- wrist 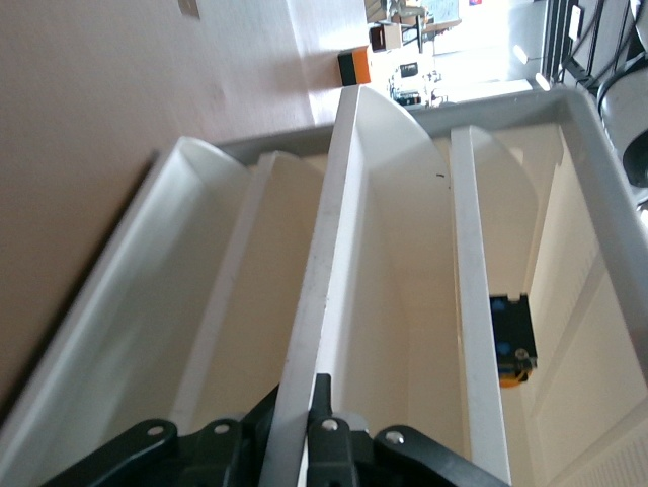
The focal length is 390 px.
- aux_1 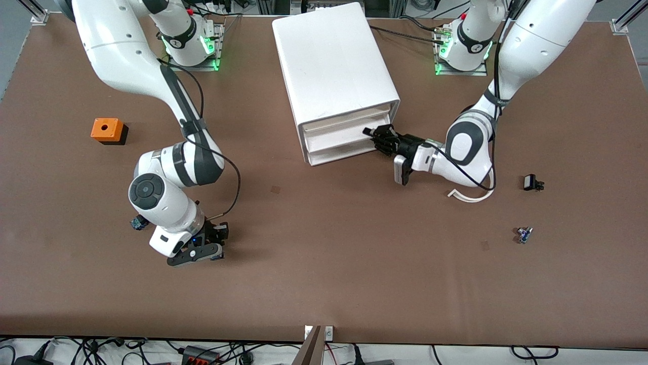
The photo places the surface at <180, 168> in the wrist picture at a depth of 11.3 inches.
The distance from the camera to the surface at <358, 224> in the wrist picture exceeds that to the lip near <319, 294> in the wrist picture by 2.5 inches.
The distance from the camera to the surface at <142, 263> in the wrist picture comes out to 9.8 inches.
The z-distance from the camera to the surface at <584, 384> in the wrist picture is 9.0 inches.
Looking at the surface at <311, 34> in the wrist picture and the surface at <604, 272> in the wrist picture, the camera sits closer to the surface at <604, 272> in the wrist picture.
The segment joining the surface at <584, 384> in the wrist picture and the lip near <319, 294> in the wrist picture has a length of 7.1 inches.
